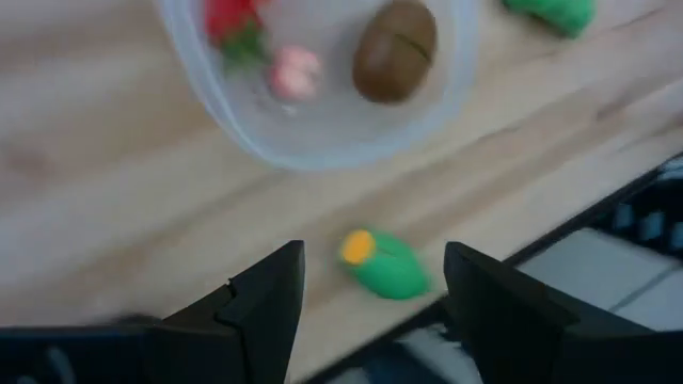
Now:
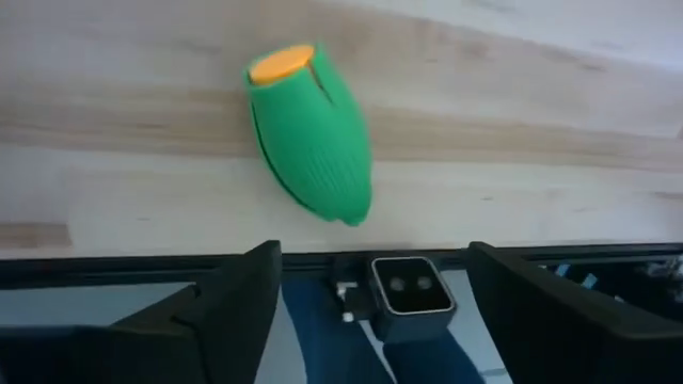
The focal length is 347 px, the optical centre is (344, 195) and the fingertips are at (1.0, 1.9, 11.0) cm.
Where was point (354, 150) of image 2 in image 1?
[408, 265]
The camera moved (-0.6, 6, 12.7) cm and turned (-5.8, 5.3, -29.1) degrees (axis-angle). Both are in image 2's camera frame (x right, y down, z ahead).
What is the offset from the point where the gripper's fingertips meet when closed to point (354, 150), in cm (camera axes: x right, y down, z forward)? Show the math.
Same point in image 1: (408, 265)
Lens distortion: small
Corrected for the turn = (408, 265) rotated by (5.8, -5.3, 29.1) degrees = (344, 244)
Parallax in y = 244 - 150 = 94 px
Pixels from centre = 244 - 195 = 49 px
Depth = (focal length * move down - pixels from centre * move ahead) / parallax = (347 * 6 - 49 * 12.7) / 94 = (2082 - 622.3) / 94 = 1459.7 / 94 = 15.5 cm
Right of the camera = (x - centre x) * depth / focal length = (354 - 344) * 15.5 / 347 = 0.4 cm
Down from the camera = (y - centre y) * depth / focal length = (150 - 195) * 15.5 / 347 = -2.0 cm
From the fingertips = (right, down, depth) - fingertips = (0.4, -2.0, 15.5) - (1.0, 1.9, 11.0) = (-0.6, -3.9, 4.5) cm
Would closing now pinch that exact spot? no
